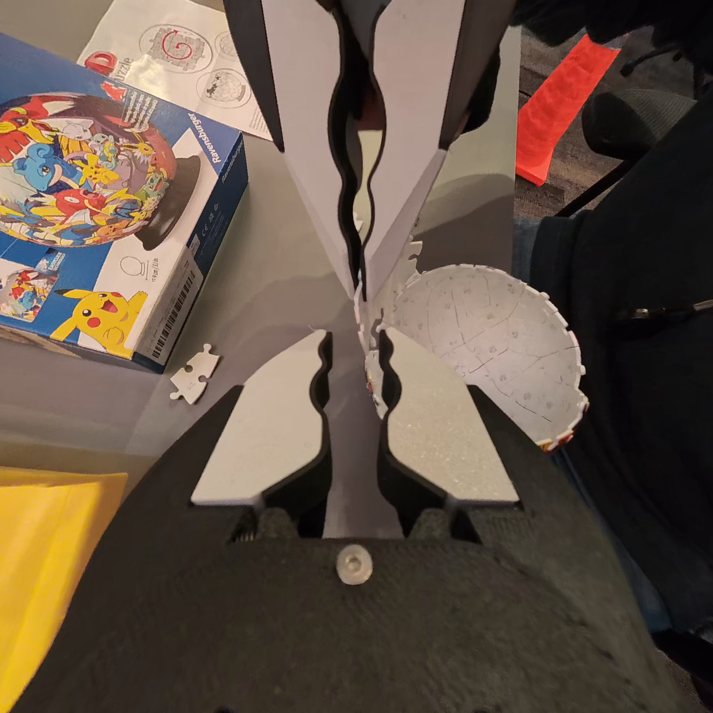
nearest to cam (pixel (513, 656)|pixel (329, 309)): pixel (513, 656)
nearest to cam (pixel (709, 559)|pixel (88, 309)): pixel (88, 309)
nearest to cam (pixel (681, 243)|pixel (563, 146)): pixel (681, 243)
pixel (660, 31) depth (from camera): 23.4 centimeters
